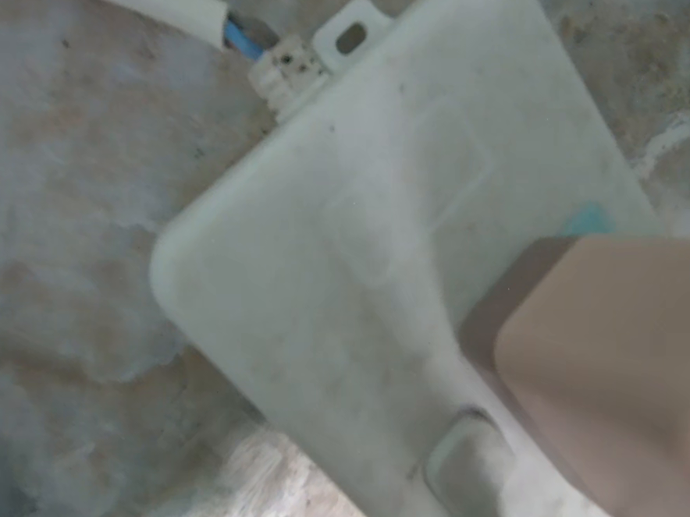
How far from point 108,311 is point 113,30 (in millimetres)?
48

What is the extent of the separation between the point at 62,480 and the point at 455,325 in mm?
78

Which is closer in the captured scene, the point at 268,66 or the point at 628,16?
the point at 268,66

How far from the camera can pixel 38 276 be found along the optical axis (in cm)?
9.8

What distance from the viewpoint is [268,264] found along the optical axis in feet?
0.262

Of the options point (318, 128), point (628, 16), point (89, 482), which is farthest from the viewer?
point (628, 16)

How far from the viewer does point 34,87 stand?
96mm

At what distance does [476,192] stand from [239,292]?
0.139ft

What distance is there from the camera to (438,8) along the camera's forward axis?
0.086 m

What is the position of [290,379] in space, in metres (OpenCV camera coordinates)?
(-0.008, 0.018, 0.082)

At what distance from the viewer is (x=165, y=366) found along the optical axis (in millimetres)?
105

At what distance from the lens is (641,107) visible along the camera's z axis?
0.136 meters

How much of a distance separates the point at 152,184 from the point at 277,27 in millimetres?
39

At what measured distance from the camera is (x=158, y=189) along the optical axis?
0.103 m

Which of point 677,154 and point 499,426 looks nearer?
point 499,426

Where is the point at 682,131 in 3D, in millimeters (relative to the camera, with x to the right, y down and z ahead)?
(95, -33, 140)

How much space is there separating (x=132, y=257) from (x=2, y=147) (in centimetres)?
2.7

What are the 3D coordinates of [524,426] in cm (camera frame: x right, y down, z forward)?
(3.2, 2.8, 9.1)

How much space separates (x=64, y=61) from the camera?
0.097m

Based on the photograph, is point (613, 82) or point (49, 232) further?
point (613, 82)

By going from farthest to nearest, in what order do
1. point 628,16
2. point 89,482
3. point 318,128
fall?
point 628,16, point 89,482, point 318,128

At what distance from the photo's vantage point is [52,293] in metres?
0.099
